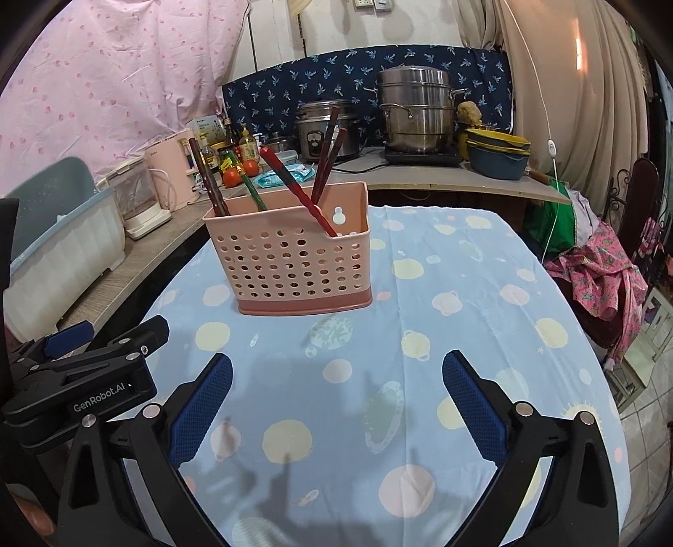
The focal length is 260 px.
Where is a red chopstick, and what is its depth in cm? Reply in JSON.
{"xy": [319, 185], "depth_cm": 25.9}
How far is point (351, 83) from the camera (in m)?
0.95
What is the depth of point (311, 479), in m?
0.17
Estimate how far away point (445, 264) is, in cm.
38.8
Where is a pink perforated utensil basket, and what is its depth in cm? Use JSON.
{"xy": [281, 264], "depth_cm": 29.1}
